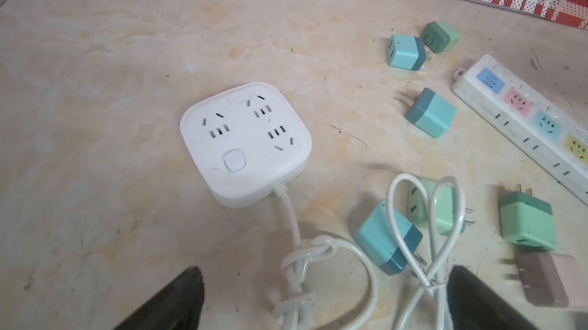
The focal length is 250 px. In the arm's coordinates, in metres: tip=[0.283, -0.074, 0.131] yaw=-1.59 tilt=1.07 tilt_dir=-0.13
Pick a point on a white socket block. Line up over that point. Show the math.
White socket block: at (244, 143)
Spot straight below the gripper: (295, 301)
Offset right in the picture ≈ -0.050 m
Offset up in the picture ≈ 0.110 m
Picture right, in the arm's axes = (cos(yaw), sin(yaw)) = (cos(-1.59), sin(-1.59)) = (-0.019, -1.000)
Picture up, in the arm's axes = (-sin(yaw), cos(yaw)) = (1.000, -0.019)
Move = offset right × picture right + offset up × picture up = -0.050 × (-0.019, -1.000) + 0.110 × (1.000, -0.019) = (0.111, 0.048) m
Goal = tip + move = (0.283, -0.074) + (0.111, 0.048) = (0.394, -0.026) m
Length of the move = √(0.111² + 0.048²) = 0.121 m
Lined up before the move (within 0.02 m)? 0.121 ≥ 0.02, so no
